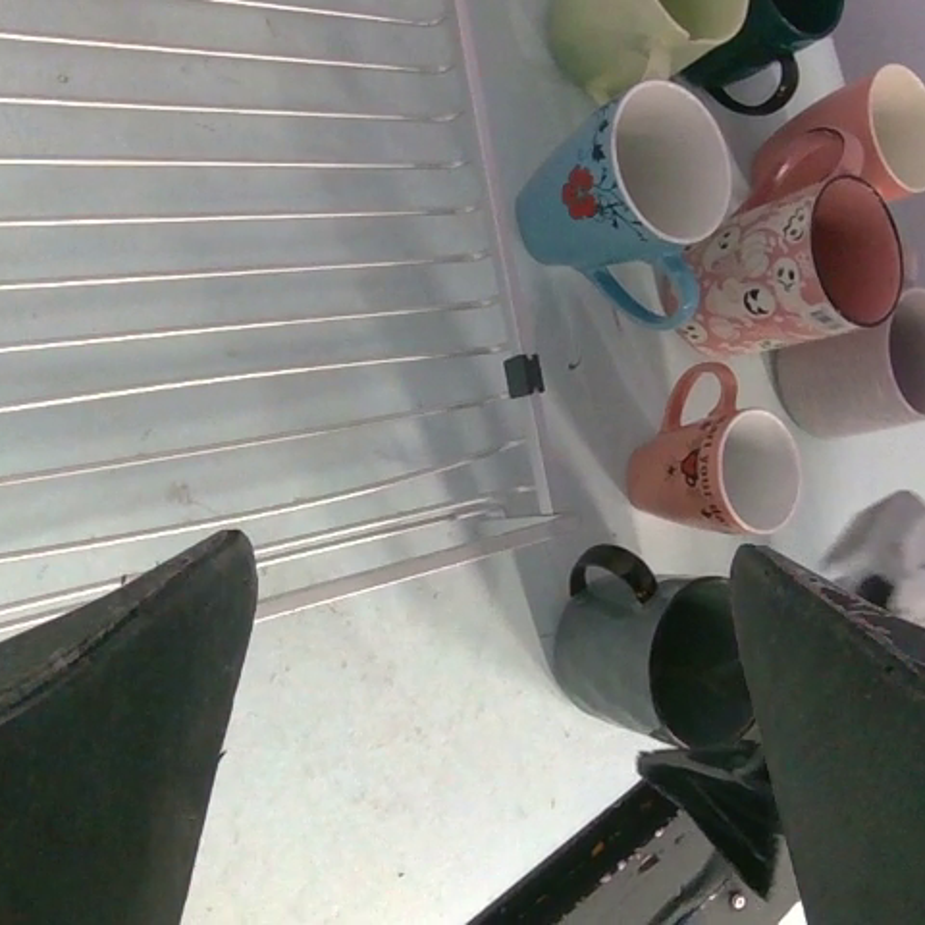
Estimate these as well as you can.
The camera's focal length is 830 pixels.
how far is the hand from the blue mug seen at x=627, y=197 at the finger tips
(in meters) Round it.

0.29

Figure out whether the dish rack seen at x=105, y=318 lies left or right of the hand.

left

How far must the jaws travel forward to reach the level of the dish rack seen at x=105, y=318 (meters)? Round it.

0.20

Moving forward 0.24 m along where it's aimed, does the hand stay short of the pale green mug seen at x=627, y=43?

yep

Which way is the pale green mug seen at x=627, y=43 from the fingertips, left or right, and how far (meters)? Round it.

0.08 right

The dark grey mug seen at x=648, y=669, left or right of the fingertips, and how much (meters)? Round it.

0.08 right

